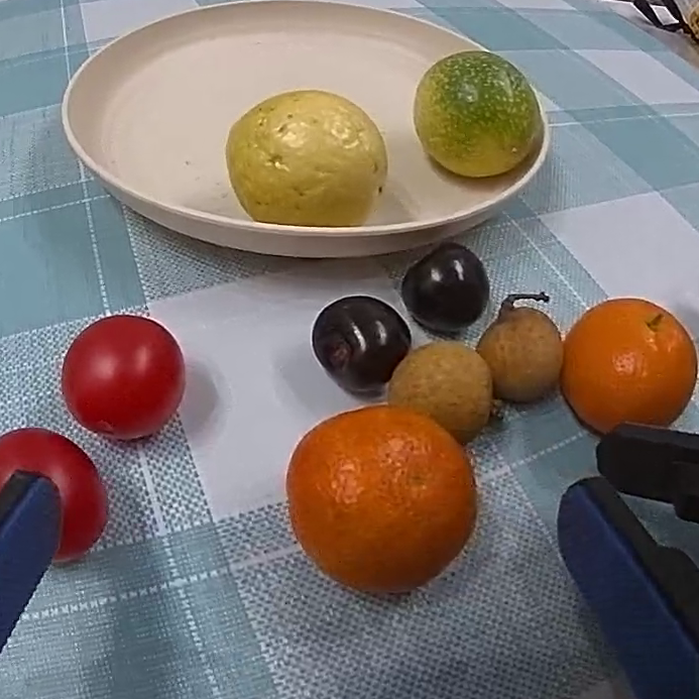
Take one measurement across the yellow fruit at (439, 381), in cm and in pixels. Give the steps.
Actual span ≈ 2.5 cm
Edge pixels: (402, 362), (492, 409)
Span in pixels = √((492 - 402)² + (409 - 362)²) = 102 px
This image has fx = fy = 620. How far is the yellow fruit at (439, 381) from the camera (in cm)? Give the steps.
Distance = focal length · actual span / span in pixels = 620 · 2.5 / 102 = 15.2 cm
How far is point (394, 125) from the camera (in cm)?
26.2
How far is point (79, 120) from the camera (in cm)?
22.2
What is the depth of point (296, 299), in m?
0.19
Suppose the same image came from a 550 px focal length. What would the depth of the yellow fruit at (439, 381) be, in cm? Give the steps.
Distance = focal length · actual span / span in pixels = 550 · 2.5 / 102 = 13.5 cm
